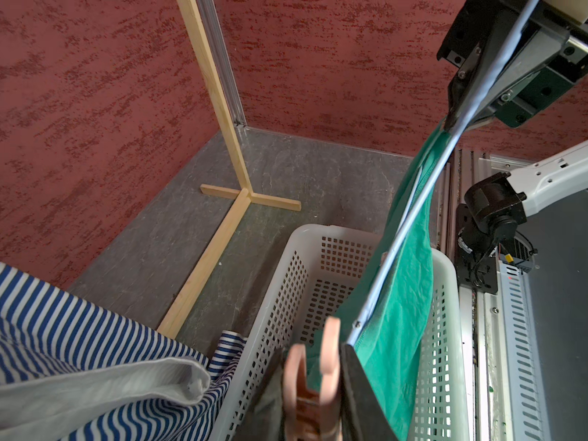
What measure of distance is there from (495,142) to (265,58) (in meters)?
0.683

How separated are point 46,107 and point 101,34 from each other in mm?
170

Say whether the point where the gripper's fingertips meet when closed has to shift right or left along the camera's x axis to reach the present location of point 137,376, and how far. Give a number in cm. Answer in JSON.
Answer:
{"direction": "left", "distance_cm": 10.8}

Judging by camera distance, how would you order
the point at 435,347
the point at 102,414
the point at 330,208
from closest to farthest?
1. the point at 102,414
2. the point at 435,347
3. the point at 330,208

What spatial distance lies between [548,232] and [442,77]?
1.322ft

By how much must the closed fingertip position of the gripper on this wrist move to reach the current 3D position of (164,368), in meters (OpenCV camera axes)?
(-0.098, 0.048, 0.088)

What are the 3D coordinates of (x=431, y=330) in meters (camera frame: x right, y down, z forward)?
(0.206, 0.153, 0.353)

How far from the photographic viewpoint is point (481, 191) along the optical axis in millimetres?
397

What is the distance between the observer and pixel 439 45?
53.3cm

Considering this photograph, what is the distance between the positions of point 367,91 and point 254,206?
0.431 meters

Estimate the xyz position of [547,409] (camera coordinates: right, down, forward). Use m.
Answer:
(0.360, 0.251, 0.323)

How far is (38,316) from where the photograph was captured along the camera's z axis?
277 mm

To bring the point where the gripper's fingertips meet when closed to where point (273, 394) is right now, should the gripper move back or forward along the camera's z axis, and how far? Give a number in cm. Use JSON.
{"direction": "back", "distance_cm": 2.4}

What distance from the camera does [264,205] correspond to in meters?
0.628

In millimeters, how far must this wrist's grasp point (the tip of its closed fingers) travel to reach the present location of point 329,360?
18

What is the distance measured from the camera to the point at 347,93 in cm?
70.2

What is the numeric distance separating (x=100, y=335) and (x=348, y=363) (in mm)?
349

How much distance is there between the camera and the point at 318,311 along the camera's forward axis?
0.446 m

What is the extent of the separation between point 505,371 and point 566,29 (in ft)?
1.368

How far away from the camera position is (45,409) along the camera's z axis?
124 mm

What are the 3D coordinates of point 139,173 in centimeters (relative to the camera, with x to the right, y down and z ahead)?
(-38.1, -11.1, 65.1)

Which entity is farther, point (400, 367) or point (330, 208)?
point (330, 208)

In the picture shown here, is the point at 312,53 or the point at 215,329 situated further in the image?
the point at 312,53

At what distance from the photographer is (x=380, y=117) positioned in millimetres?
707

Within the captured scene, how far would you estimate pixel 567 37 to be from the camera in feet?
0.503

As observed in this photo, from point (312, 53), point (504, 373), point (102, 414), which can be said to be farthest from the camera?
point (312, 53)

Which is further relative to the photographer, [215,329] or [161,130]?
[161,130]
